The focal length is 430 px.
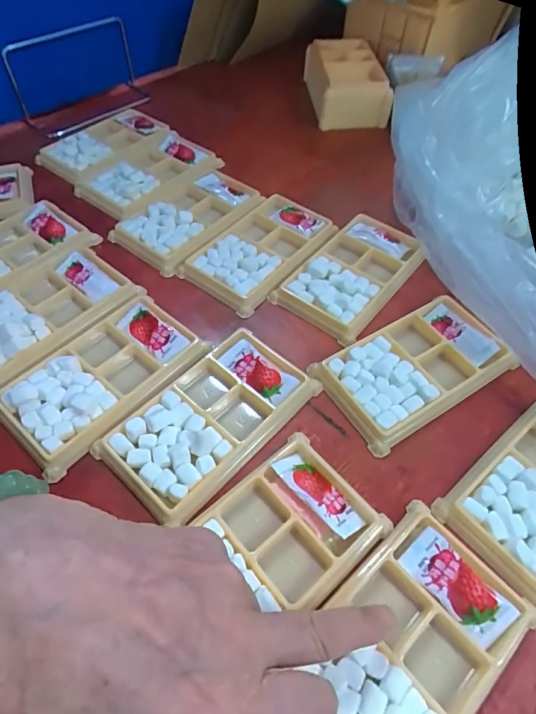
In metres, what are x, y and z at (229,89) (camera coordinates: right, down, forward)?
(-0.052, -0.360, 0.582)

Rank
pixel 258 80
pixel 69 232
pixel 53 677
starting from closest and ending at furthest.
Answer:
1. pixel 53 677
2. pixel 69 232
3. pixel 258 80

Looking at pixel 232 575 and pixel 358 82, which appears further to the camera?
pixel 358 82

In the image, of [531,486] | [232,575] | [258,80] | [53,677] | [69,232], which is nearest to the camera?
[53,677]

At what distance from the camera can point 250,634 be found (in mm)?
156

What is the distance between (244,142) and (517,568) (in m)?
0.478

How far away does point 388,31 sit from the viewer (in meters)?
0.585

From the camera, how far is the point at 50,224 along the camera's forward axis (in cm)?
39.2

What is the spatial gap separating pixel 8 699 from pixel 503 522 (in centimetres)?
24.1

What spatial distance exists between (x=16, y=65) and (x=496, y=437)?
0.640 metres

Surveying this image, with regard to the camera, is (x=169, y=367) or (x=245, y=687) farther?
(x=169, y=367)

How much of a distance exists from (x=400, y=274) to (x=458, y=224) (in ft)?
0.188

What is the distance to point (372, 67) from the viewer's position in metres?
0.525

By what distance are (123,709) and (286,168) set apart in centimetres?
45.2

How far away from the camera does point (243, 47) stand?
598 millimetres

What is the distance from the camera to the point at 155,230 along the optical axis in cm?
39.4

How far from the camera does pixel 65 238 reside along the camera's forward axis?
1.276 feet

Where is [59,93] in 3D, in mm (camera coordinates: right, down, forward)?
(-307, -389, 639)

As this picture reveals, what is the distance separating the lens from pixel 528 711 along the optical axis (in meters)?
0.205

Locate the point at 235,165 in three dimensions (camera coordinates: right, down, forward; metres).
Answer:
(-0.036, -0.213, 0.480)

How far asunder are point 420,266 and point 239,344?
186 millimetres

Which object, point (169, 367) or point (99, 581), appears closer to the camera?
point (99, 581)

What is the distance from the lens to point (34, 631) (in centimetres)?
12.9
